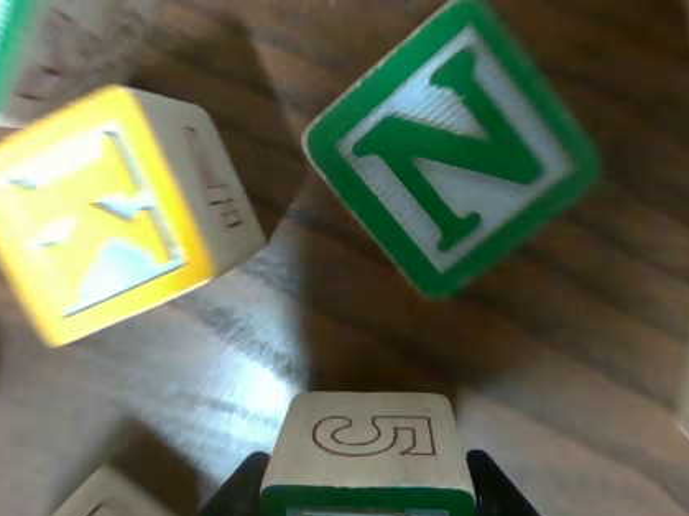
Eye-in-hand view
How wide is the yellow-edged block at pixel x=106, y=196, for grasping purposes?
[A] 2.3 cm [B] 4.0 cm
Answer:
B
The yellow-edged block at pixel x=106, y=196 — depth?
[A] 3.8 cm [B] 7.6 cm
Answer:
B
